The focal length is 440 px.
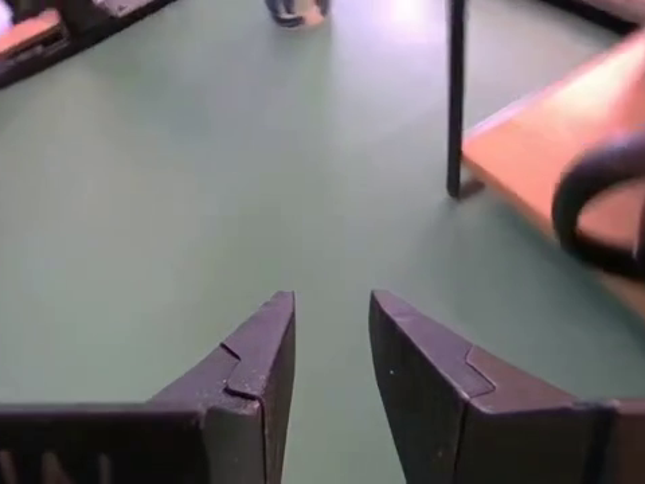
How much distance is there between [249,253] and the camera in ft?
1.031

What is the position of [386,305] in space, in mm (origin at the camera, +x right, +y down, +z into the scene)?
(14, 14, 97)

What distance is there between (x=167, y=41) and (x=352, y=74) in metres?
0.257

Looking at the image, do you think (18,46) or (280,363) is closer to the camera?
(280,363)

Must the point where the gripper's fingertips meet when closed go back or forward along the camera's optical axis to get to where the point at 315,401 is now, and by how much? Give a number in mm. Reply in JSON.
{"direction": "forward", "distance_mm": 138}

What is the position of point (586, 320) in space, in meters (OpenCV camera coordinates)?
(0.146, 0.044, 0.246)

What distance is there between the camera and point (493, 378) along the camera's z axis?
0.066 meters

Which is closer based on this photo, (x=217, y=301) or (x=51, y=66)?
(x=217, y=301)

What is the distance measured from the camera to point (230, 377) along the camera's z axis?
6.3 centimetres

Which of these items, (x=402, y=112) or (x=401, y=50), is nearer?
(x=402, y=112)

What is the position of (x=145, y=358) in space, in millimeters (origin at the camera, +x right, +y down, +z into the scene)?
(-118, 77, 282)

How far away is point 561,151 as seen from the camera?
24.9cm

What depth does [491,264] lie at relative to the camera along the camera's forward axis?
275mm

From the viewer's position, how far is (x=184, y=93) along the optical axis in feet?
1.460

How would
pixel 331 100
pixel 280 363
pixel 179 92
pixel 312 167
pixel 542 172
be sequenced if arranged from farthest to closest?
pixel 179 92, pixel 331 100, pixel 312 167, pixel 542 172, pixel 280 363

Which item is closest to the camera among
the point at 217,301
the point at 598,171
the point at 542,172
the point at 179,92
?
the point at 598,171

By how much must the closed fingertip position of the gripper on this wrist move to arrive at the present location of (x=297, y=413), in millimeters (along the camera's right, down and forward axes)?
(-20, 79, 136)

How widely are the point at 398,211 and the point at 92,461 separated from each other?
289mm

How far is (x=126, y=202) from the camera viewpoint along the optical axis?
0.370 metres

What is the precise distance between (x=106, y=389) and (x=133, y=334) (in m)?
0.039

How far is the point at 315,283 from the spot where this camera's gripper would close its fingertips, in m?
0.182

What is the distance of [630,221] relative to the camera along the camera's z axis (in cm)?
21.8

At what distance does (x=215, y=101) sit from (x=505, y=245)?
301mm

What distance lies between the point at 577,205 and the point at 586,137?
0.408ft

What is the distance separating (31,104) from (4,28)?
16.0 centimetres

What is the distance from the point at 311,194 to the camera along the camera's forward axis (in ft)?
1.098

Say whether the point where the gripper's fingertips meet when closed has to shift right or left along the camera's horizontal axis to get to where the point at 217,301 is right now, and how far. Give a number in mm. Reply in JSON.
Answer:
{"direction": "left", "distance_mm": 78}
